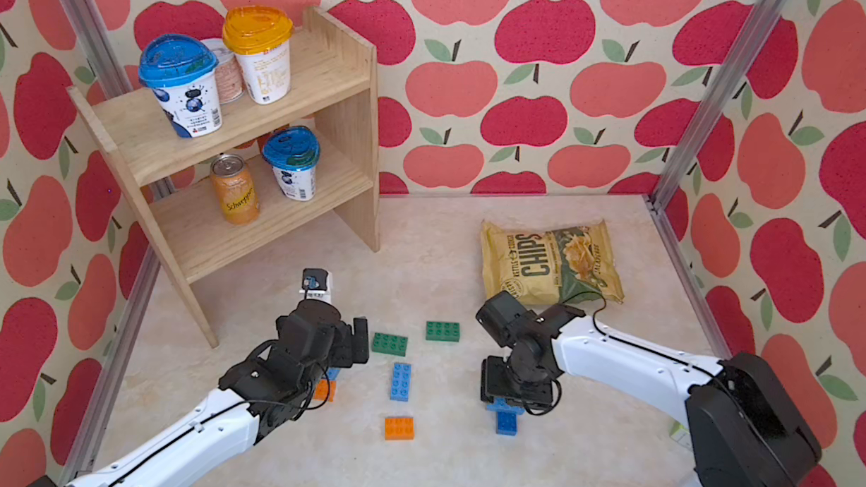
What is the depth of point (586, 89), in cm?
105.4
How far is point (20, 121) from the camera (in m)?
0.765
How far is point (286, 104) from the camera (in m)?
0.764
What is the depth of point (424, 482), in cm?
83.4
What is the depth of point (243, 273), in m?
1.111
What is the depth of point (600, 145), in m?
1.168
